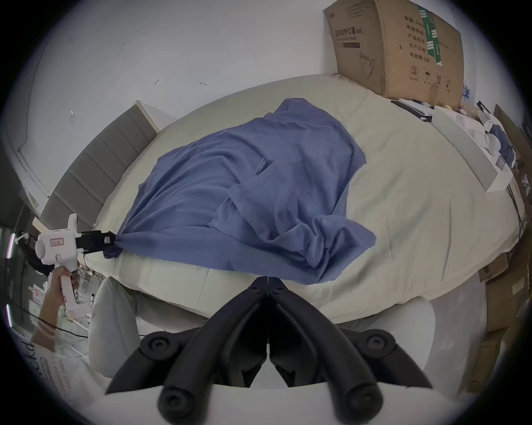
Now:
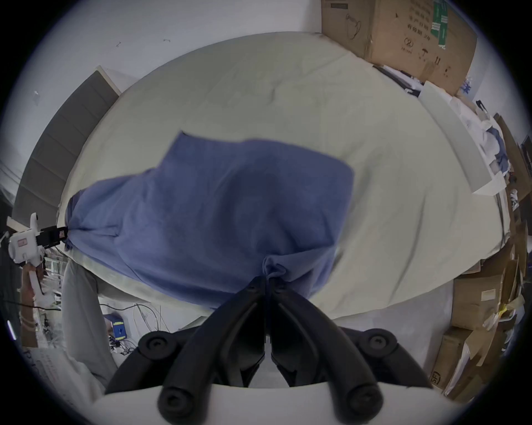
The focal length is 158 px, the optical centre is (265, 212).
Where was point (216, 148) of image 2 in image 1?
[297, 182]
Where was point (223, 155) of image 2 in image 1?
[305, 187]
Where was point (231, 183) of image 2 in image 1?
[319, 208]
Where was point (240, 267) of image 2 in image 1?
[339, 269]
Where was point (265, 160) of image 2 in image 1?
[340, 190]
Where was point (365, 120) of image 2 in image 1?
[398, 155]
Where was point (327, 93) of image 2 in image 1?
[367, 136]
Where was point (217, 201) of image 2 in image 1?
[310, 221]
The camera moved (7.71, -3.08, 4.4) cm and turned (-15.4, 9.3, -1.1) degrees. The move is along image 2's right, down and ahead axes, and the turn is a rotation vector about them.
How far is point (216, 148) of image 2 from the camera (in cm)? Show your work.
Match in image 1: (297, 182)
Lens distortion: too large to triangulate
Depth ≈ 18.6 cm
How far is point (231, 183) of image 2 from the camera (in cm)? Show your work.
Match in image 1: (319, 208)
Lens distortion: small
Without the rotation = (319, 208) rotated by (15.4, -9.3, 1.1) degrees = (294, 166)
Shift in x = 294 - 231 = 63 px
Pixels from centre = 294 - 265 = 29 px
Depth = (focal length × move right - pixels from centre × move ahead) / shift = (158 × 7.71 - 29 × 4.4) / 63 = (1218.18 - 127.6) / 63 = 1090.58 / 63 = 17.3 cm
